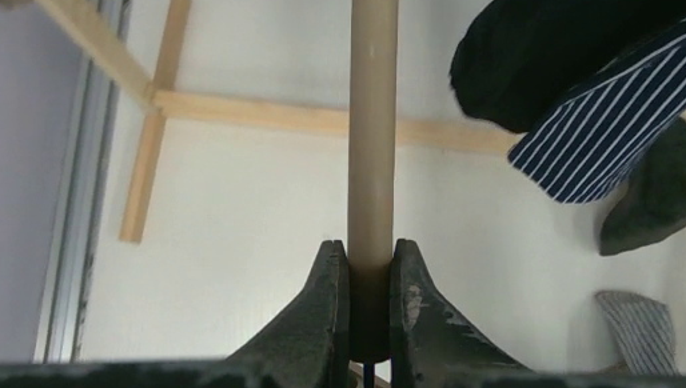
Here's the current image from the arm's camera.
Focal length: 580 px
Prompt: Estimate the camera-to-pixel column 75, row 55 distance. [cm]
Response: 61.4

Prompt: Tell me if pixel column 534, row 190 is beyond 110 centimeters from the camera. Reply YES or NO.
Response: NO

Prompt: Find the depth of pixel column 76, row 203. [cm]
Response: 59.4

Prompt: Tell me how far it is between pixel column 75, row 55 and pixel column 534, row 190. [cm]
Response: 49.6

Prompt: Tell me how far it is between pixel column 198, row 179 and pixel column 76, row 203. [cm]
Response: 12.6

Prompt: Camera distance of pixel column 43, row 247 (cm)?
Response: 58.7

